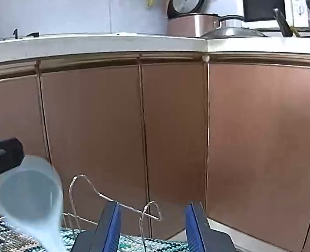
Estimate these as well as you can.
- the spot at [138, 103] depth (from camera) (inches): 30
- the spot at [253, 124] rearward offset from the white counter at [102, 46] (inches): 8
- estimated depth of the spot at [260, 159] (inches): 33
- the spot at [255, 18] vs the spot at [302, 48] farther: spot at [255, 18]
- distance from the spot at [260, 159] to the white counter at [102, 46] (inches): 24
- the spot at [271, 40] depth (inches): 29
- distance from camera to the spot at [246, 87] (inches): 33
